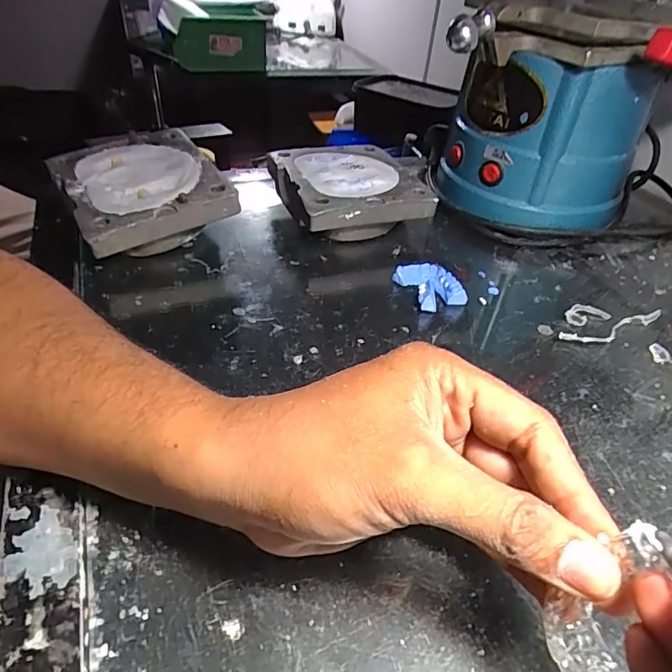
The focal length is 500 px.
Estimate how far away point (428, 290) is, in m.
0.365
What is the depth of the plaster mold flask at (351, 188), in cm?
44.7
